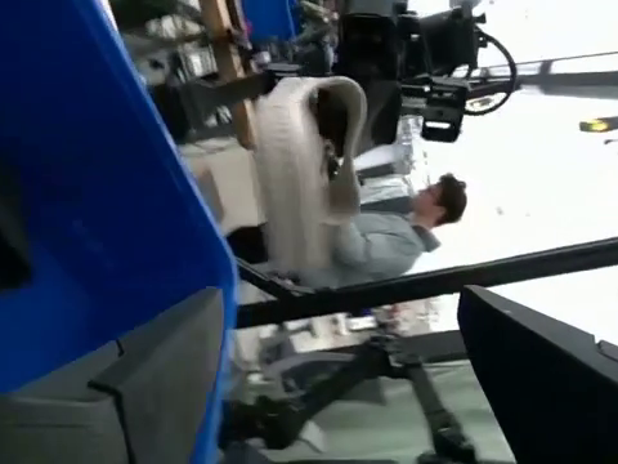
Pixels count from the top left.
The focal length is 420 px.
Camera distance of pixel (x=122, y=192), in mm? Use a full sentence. Relative to the camera, pixel (x=122, y=192) sits at a depth of 408 mm.
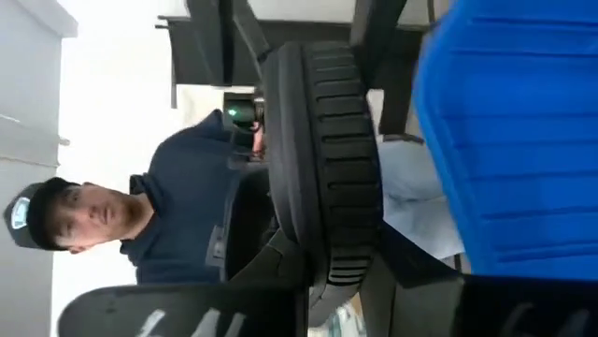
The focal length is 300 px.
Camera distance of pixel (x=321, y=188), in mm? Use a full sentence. Relative to the camera, pixel (x=321, y=188) sits at a depth of 76 mm.
